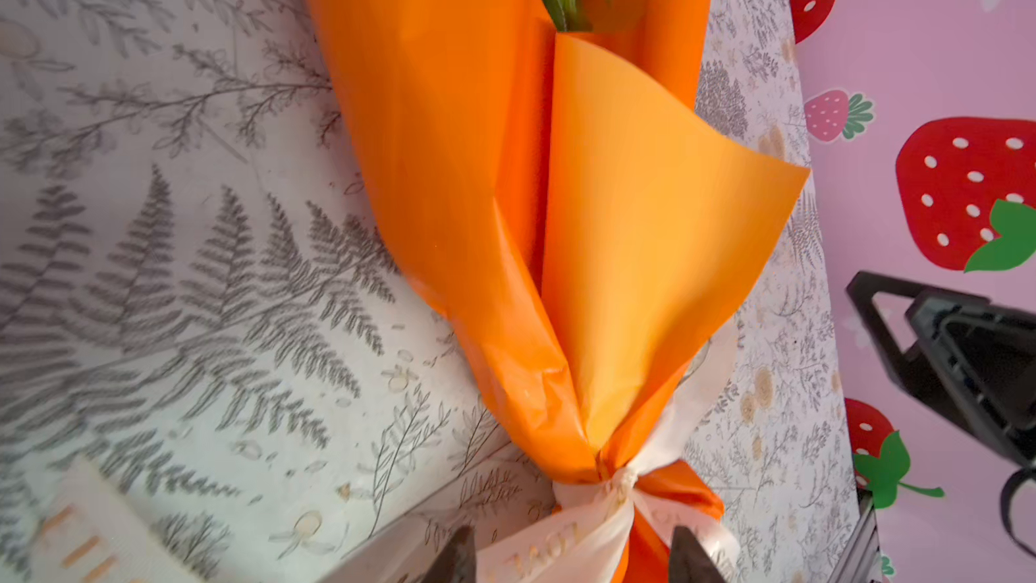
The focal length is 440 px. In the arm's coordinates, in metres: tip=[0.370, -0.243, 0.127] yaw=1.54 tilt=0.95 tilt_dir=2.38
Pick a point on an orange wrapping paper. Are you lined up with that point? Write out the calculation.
Orange wrapping paper: at (578, 221)
Spot straight below the gripper: (371, 474)
Error right in the image ~ 0.049 m
Error up in the image ~ 0.094 m
Image right, in the arm's axes = (cos(yaw), sin(yaw)) = (cos(1.54), sin(1.54)) = (0.031, 1.000)
Image up, in the arm's axes = (-sin(yaw), cos(yaw)) = (-1.000, 0.031)
Move = error right * image right + error up * image up = 0.049 * (0.031, 1.000) + 0.094 * (-1.000, 0.031) = (-0.092, 0.052) m
Goal = tip + move = (0.370, -0.243) + (-0.092, 0.052) = (0.278, -0.191) m
Length of the move = sqrt((-0.092)**2 + 0.052**2) = 0.106 m
Lined up (within 0.02 m)? 0.106 >= 0.02, so no
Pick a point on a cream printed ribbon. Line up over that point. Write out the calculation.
Cream printed ribbon: at (109, 578)
Spot straight below the gripper: (371, 474)
Error right in the image ~ -0.071 m
Error up in the image ~ -0.018 m
Image right, in the arm's axes = (cos(yaw), sin(yaw)) = (cos(1.54), sin(1.54)) = (0.031, 1.000)
Image up, in the arm's axes = (-sin(yaw), cos(yaw)) = (-1.000, 0.031)
Move = error right * image right + error up * image up = -0.071 * (0.031, 1.000) + (-0.018) * (-1.000, 0.031) = (0.016, -0.072) m
Goal = tip + move = (0.370, -0.243) + (0.016, -0.072) = (0.386, -0.315) m
Length of the move = sqrt(0.016**2 + (-0.072)**2) = 0.074 m
Already lined up (within 0.02 m)? 0.074 >= 0.02, so no
